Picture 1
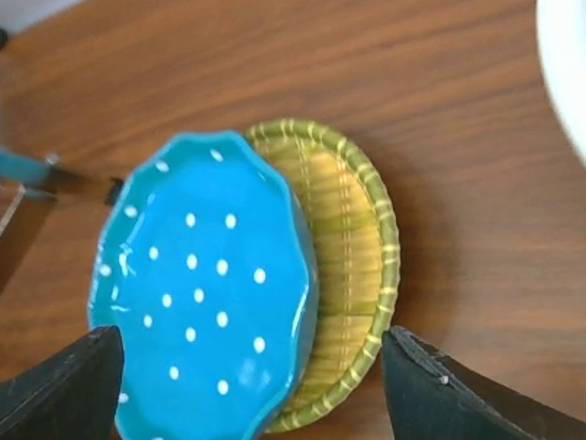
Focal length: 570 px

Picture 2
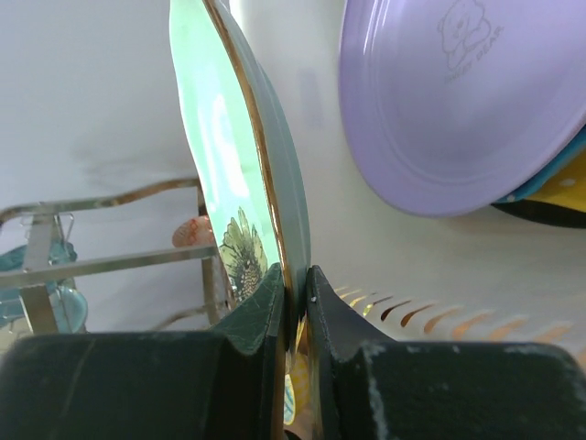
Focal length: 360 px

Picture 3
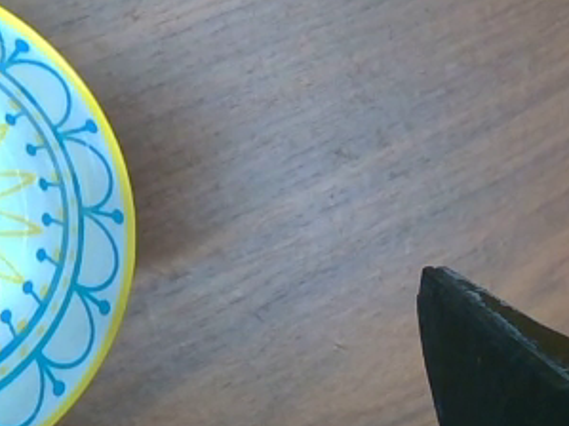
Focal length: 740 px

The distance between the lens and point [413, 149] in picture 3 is 24.6 centimetres.
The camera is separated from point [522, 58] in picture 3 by 25.1 centimetres.
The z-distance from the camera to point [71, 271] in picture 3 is 18.5 centimetres.
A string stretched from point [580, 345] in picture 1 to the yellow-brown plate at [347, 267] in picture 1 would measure 11.5 centimetres.
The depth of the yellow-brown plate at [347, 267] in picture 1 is 30.2 centimetres.
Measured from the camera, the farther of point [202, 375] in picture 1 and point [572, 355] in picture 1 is point [202, 375] in picture 1.
